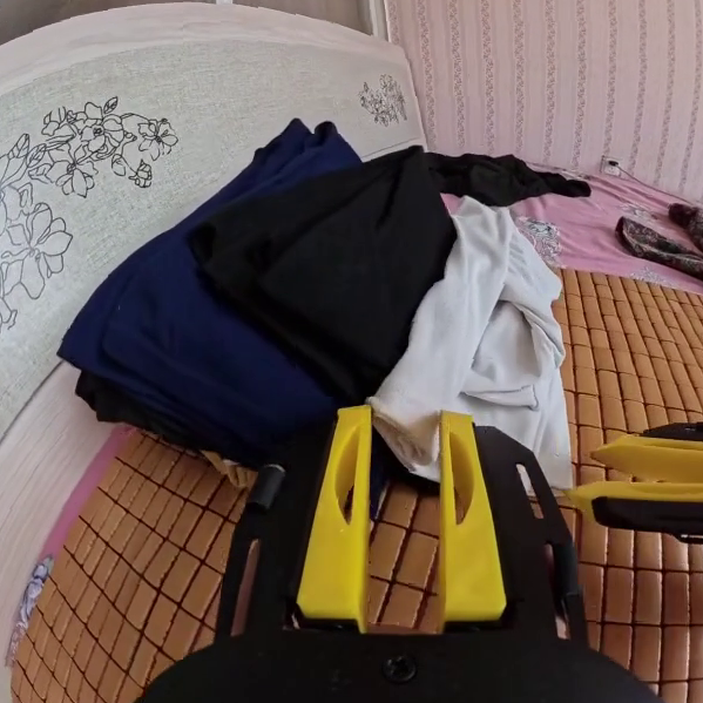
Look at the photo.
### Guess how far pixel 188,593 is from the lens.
I'd say 0.166 m.

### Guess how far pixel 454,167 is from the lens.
I'd say 0.825 m.

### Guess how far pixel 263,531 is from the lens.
I'd say 0.073 m.

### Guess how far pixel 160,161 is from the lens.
I'd say 0.325 m.

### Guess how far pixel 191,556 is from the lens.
I'd say 0.186 m.

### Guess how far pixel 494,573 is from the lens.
I'd say 0.055 m.

